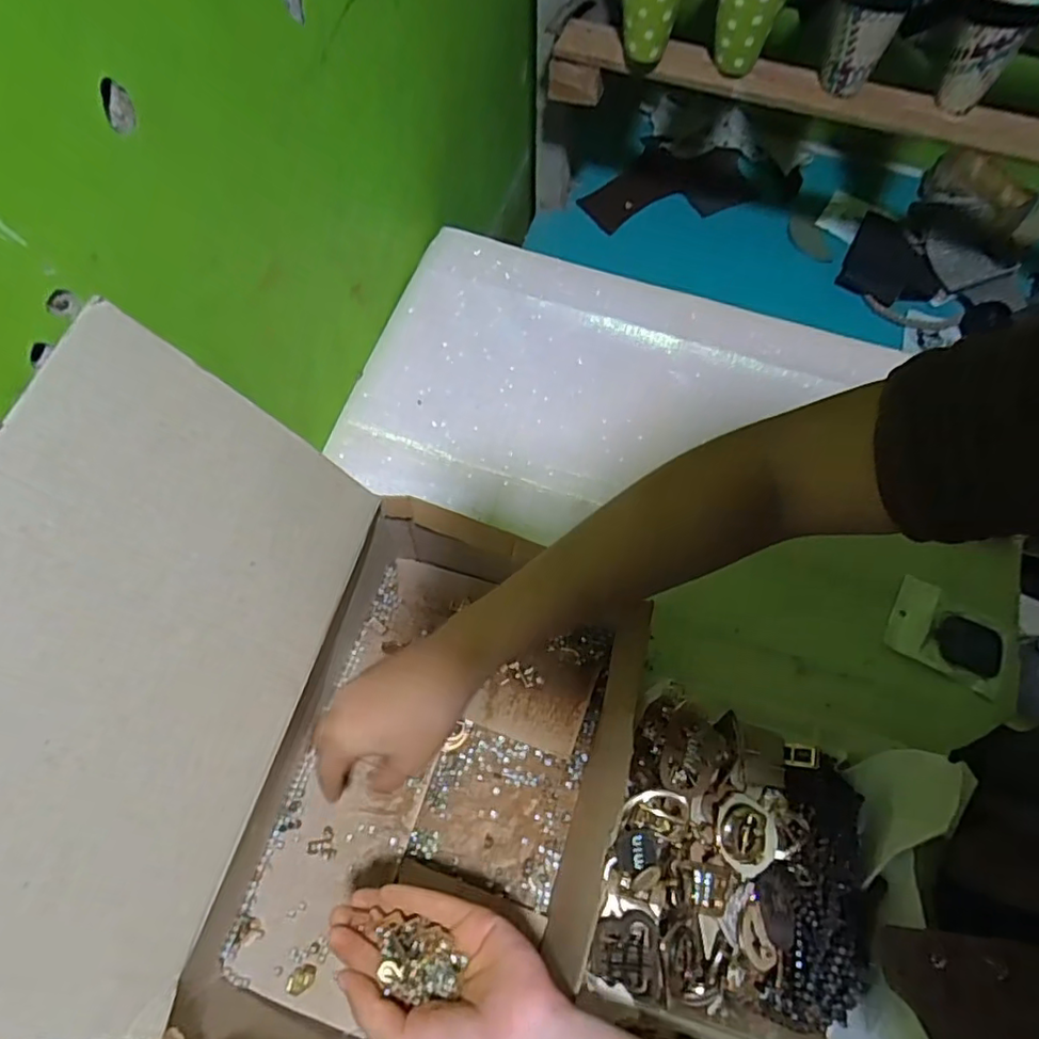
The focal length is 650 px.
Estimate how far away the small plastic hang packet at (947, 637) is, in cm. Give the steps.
Edges: (891, 608), (1007, 664)
True size ≈ 10.6 cm
Size in pixels = √((1007 − 891)² + (664 − 608)²) = 129 px
Distance from the camera = focal length × true size ÷ size in pixels = 650 × 10.6 ÷ 129 = 53.4 cm
